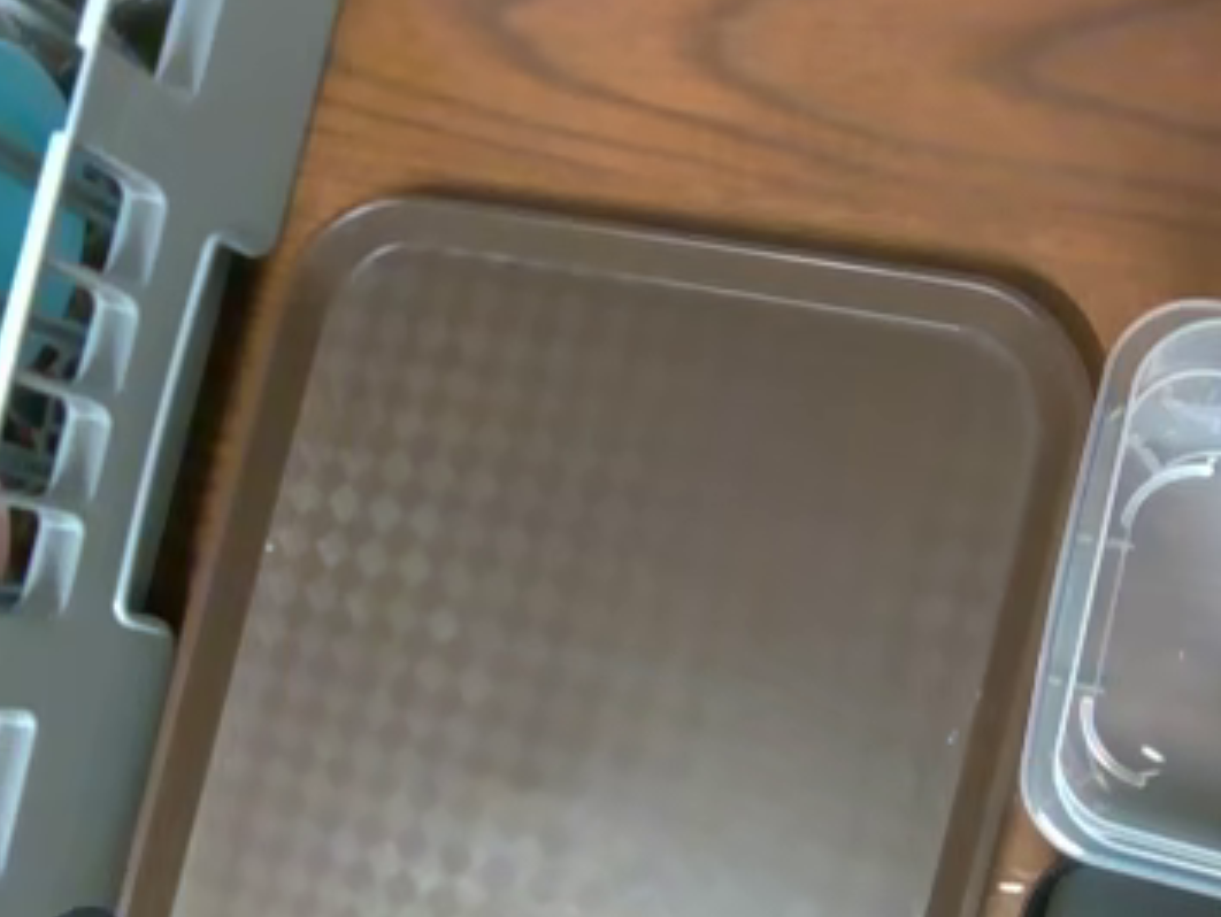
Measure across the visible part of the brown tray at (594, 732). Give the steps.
True size ≈ 30.6 cm
Edges: (184, 669), (992, 833)
Size in pixels = √((992 - 184)² + (833 - 669)²) = 824 px
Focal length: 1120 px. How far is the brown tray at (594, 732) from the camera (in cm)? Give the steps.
Distance = focal length × true size / size in pixels = 1120 × 30.6 / 824 = 41.6 cm
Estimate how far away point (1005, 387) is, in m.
0.367
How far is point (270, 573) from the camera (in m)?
0.434
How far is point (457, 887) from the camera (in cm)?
40.1
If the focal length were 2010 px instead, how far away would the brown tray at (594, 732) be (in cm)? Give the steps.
Distance = focal length × true size / size in pixels = 2010 × 30.6 / 824 = 74.6 cm
